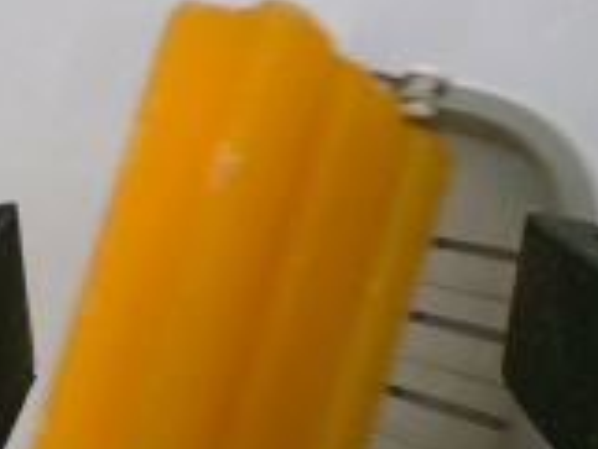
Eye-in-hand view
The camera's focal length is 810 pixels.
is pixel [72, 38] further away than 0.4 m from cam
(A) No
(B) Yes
A
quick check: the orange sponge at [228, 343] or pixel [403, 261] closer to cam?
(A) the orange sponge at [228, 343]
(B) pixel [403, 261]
A
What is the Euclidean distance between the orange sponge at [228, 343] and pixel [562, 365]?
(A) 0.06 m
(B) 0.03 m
A
